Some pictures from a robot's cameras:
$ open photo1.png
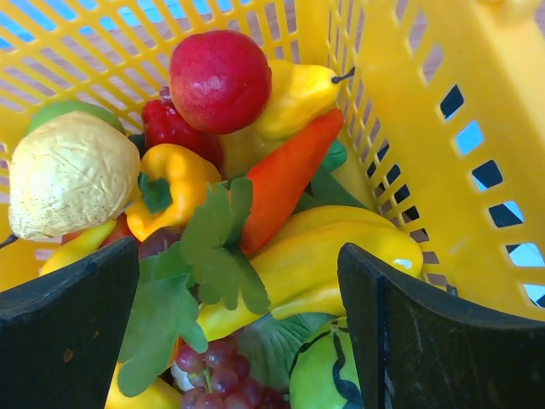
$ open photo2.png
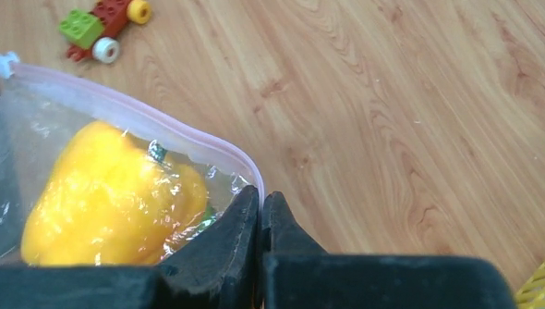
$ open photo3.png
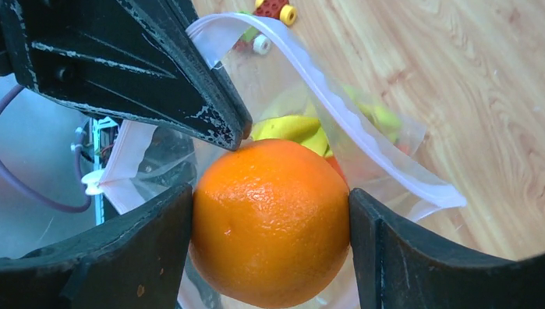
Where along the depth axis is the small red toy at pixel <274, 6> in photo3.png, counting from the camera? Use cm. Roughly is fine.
48 centimeters
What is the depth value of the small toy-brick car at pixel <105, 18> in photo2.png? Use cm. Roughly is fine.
44 centimeters
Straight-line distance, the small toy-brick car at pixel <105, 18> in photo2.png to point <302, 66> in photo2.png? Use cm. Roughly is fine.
23 centimeters
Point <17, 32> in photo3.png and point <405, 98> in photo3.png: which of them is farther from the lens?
point <405, 98> in photo3.png
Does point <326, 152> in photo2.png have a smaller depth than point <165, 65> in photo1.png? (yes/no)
no
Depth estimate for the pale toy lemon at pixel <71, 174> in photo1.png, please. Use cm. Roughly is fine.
20 centimeters
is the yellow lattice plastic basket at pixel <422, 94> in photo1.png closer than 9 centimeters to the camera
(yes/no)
no
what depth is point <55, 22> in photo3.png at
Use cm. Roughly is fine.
12 centimeters
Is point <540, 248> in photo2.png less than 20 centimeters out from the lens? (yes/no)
no
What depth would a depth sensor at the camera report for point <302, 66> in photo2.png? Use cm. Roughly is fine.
45 centimeters
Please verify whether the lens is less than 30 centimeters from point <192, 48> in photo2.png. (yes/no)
no
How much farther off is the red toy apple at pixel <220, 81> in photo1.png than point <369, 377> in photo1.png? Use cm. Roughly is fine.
13 centimeters
